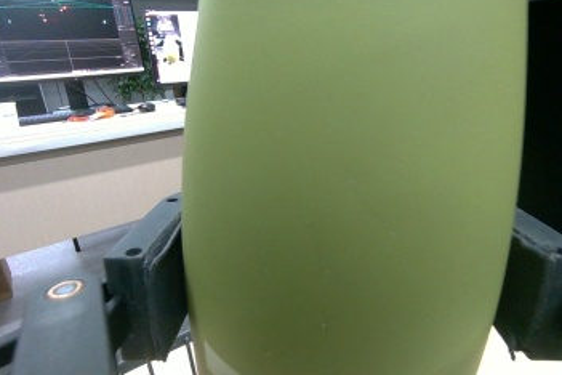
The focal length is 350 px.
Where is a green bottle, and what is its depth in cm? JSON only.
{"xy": [357, 88], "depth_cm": 5.0}
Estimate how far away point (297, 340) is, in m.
0.060
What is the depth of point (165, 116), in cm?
138.0
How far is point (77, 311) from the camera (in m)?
0.058
